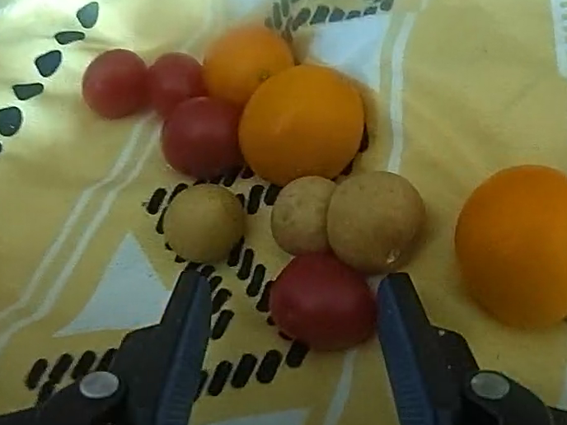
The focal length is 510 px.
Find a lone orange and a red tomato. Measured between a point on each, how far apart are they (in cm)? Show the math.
Lone orange: at (528, 255), depth ≈ 9.8 cm
Red tomato: at (322, 301), depth ≈ 11.8 cm
Difference in the image plane ≈ 4.5 cm
Depth difference = 11.8 - 9.8 = 2.0 cm
Total distance = √(difference in the image plane² + depth difference²) = √(4.5² + 2.0²) = 4.9 cm
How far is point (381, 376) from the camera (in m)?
0.12
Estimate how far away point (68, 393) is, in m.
0.07
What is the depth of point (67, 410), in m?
0.07
